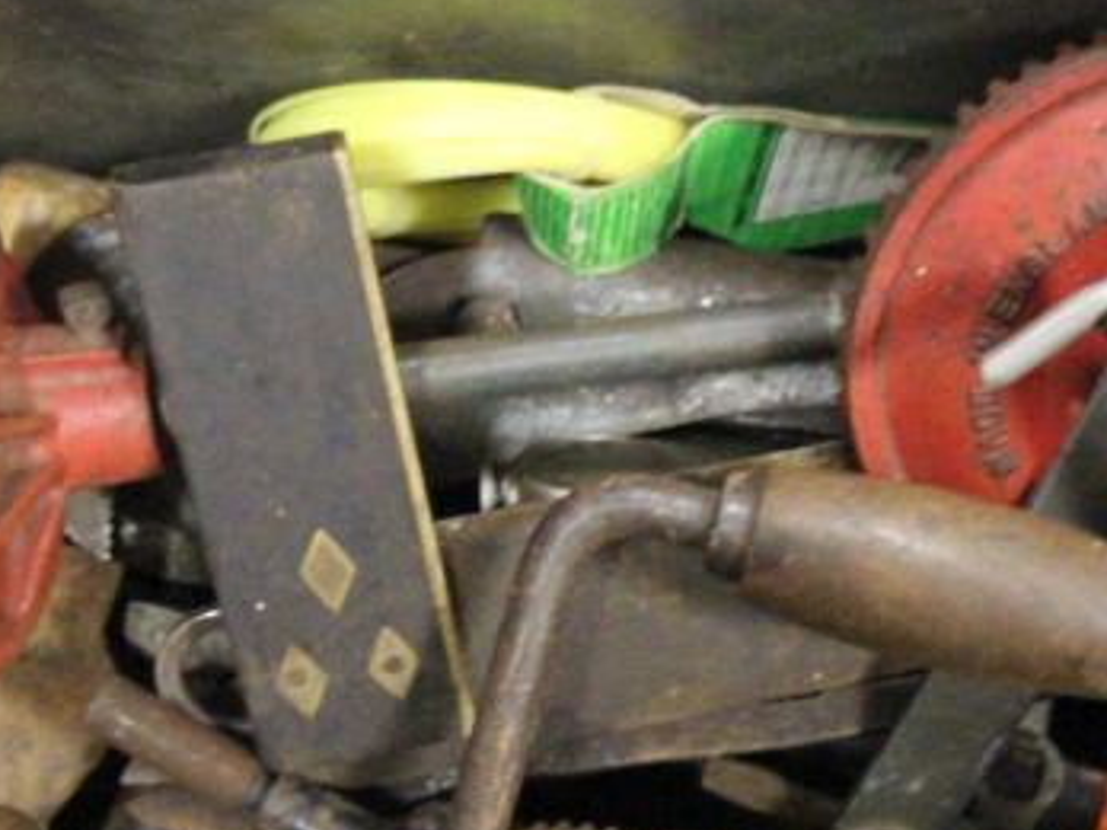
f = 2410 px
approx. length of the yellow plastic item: 9.0 cm
